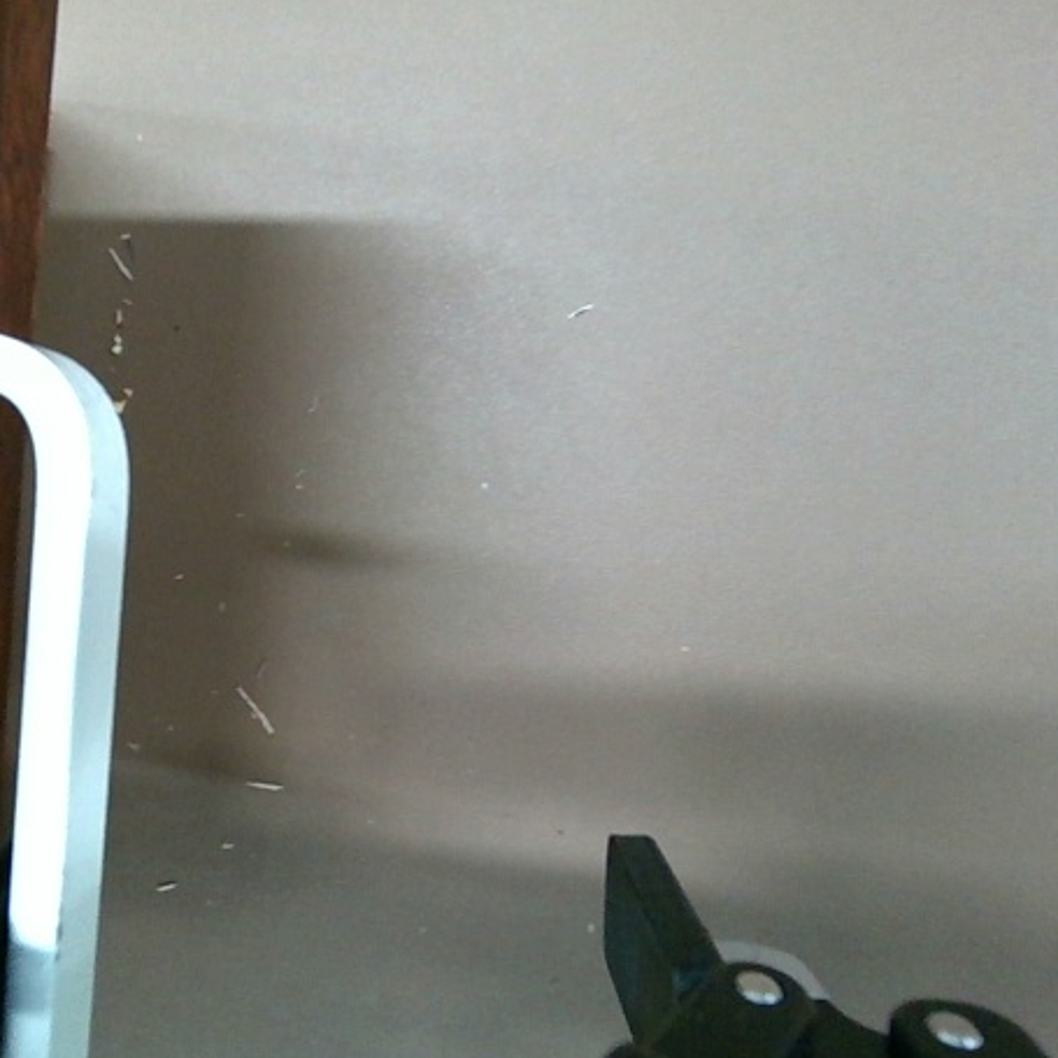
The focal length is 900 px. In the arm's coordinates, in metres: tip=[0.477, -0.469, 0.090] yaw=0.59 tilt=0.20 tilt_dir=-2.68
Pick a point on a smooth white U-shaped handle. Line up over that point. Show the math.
Smooth white U-shaped handle: pixel (63, 403)
Where the gripper would land: (432, 708)
Gap right in the image ≈ -0.020 m
Gap up in the image ≈ 0.080 m
Image right, in the arm's axes = (cos(yaw), sin(yaw)) = (cos(0.59), sin(0.59)) = (0.831, 0.556)
Image up, in the arm's axes = (-sin(yaw), cos(yaw)) = (-0.556, 0.831)
Move = gap right · image right + gap up · image up = -0.020 · (0.831, 0.556) + 0.080 · (-0.556, 0.831) = (-0.061, 0.055) m
Goal = tip + move = (0.477, -0.469) + (-0.061, 0.055) = (0.416, -0.414) m
Distance to move = √((-0.061)² + 0.055²) = 0.082 m
Already lined up (within 0.02 m)? 0.082 ≥ 0.02, so no
